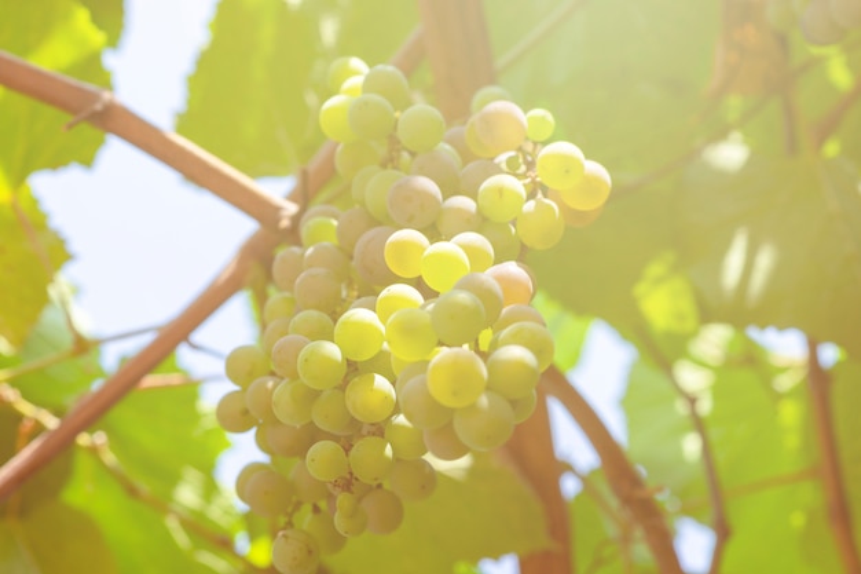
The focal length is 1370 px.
The estimated width of the green grape @ [457, 377] is 1.5cm.
